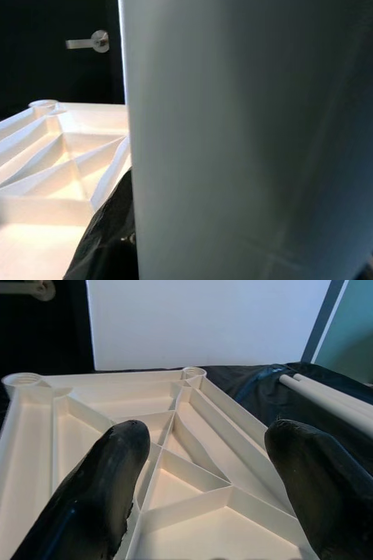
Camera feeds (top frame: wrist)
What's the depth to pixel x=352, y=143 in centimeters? 4.8 cm
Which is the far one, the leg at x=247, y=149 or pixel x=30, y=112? Pixel x=30, y=112
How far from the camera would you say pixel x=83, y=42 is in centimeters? 72.8 cm
